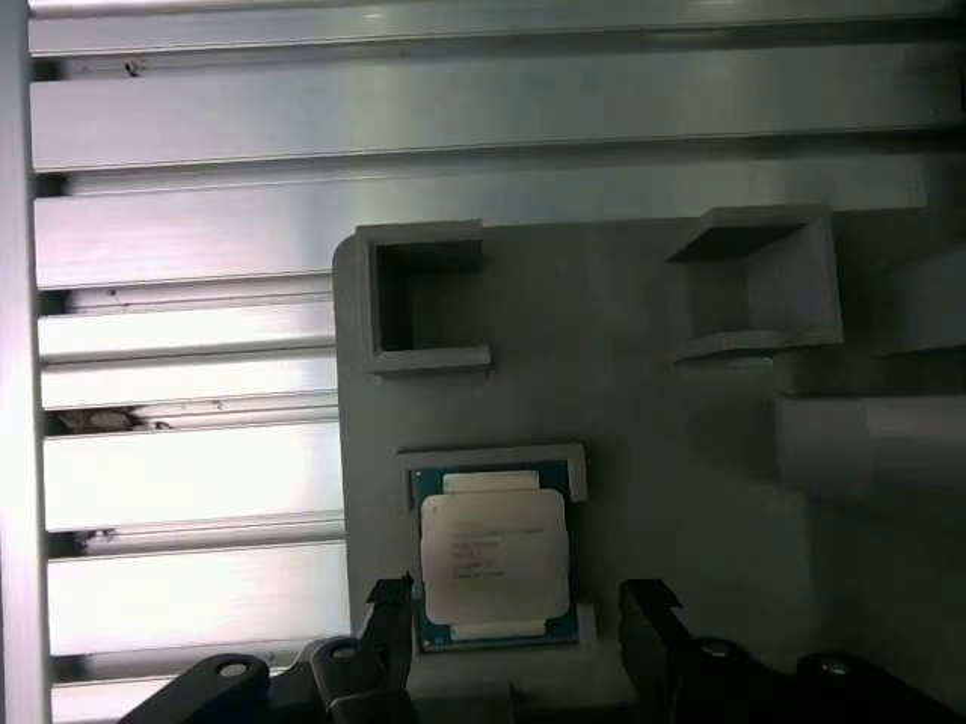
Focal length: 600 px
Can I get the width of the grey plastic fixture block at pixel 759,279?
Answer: 0.048 m wide.
